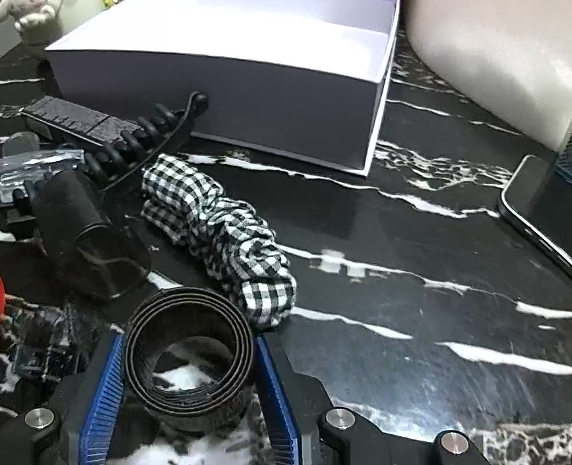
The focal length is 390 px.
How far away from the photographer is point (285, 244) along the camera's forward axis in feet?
0.613

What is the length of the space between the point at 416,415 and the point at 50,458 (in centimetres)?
12.8

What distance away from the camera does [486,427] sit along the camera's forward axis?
13.2 centimetres

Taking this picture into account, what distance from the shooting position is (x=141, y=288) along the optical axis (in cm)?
16.7

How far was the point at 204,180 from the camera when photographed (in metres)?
0.167

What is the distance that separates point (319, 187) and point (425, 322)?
91mm

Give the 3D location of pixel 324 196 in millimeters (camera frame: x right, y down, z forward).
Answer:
(21, -19, 208)

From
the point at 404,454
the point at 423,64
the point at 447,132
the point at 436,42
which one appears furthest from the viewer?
the point at 423,64

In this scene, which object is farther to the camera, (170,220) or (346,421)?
(170,220)

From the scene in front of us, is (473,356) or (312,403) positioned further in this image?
(473,356)

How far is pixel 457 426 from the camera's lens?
13.3 cm

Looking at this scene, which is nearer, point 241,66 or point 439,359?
point 439,359

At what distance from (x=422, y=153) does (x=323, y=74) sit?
91 mm

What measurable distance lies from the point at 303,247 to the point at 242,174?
5.9 centimetres

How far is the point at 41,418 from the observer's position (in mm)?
64

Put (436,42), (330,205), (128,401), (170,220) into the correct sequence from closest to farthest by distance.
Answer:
1. (128,401)
2. (170,220)
3. (330,205)
4. (436,42)

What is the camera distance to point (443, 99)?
0.925ft

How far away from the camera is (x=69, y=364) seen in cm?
12.3

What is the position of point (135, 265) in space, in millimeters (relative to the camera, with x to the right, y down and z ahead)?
(-65, 15, 161)

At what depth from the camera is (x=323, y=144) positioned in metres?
0.213

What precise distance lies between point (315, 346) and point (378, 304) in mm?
35

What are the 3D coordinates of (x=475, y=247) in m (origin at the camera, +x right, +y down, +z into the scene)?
(0.101, 0.007, 0.190)

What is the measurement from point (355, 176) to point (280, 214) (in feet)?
0.171
